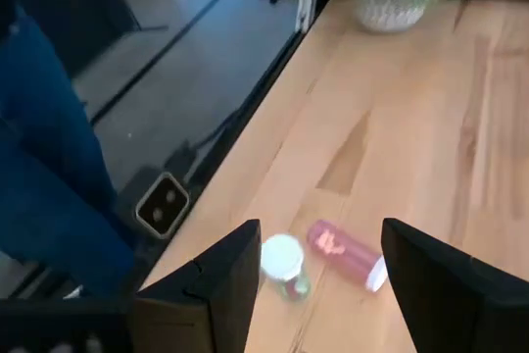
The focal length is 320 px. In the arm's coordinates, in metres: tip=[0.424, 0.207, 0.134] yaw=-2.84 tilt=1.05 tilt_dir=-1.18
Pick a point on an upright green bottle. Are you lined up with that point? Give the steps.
Upright green bottle: pixel (285, 265)
Spot straight below the gripper: (342, 330)
Offset right in the image: about -0.030 m
Offset up in the image: about 0.023 m
Image right, in the arm's axes = (cos(yaw), sin(yaw)) = (cos(-2.84), sin(-2.84)) = (-0.955, -0.297)
Image up, in the arm's axes = (-sin(yaw), cos(yaw)) = (0.297, -0.955)
Move = offset right * image right + offset up * image up = -0.030 * (-0.955, -0.297) + 0.023 * (0.297, -0.955) = (0.035, -0.013) m
Goal = tip + move = (0.424, 0.207) + (0.035, -0.013) = (0.459, 0.194) m
Distance to move = sqrt(0.035^2 + (-0.013)^2) = 0.037 m
Lined up (within 0.02 m)? 0.037 >= 0.02, so no
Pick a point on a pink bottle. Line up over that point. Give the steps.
Pink bottle: pixel (344, 251)
Spot straight below the gripper: (342, 330)
Offset right in the image: about 0.006 m
Offset up in the image: about 0.054 m
Image right, in the arm's axes = (cos(yaw), sin(yaw)) = (cos(-2.84), sin(-2.84)) = (-0.955, -0.297)
Image up, in the arm's axes = (-sin(yaw), cos(yaw)) = (0.297, -0.955)
Move = offset right * image right + offset up * image up = 0.006 * (-0.955, -0.297) + 0.054 * (0.297, -0.955) = (0.010, -0.053) m
Goal = tip + move = (0.424, 0.207) + (0.010, -0.053) = (0.434, 0.154) m
Distance to move = sqrt(0.010^2 + (-0.053)^2) = 0.054 m
Already lined up (within 0.02 m)? 0.054 >= 0.02, so no
